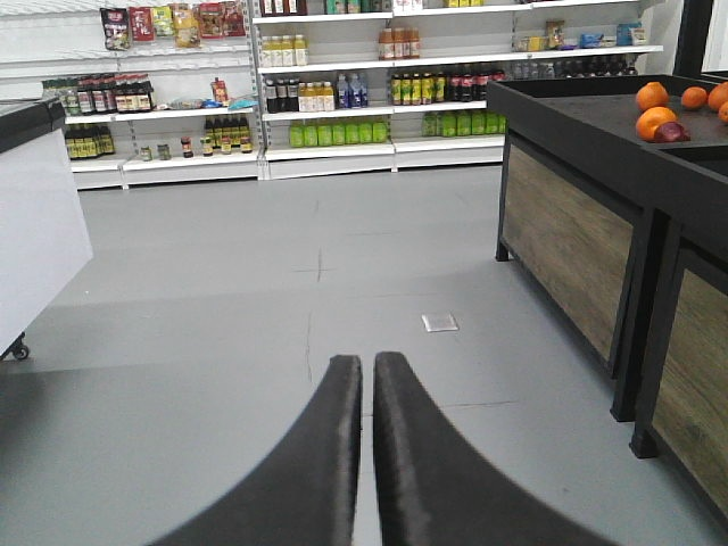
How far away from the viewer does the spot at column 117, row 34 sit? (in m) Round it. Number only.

3.82

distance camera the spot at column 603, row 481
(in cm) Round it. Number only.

131

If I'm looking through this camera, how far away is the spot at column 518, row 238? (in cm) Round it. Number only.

220

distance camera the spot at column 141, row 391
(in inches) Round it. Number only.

68

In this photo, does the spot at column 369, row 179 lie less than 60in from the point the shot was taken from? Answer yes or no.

No

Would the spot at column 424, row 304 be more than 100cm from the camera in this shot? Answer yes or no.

Yes

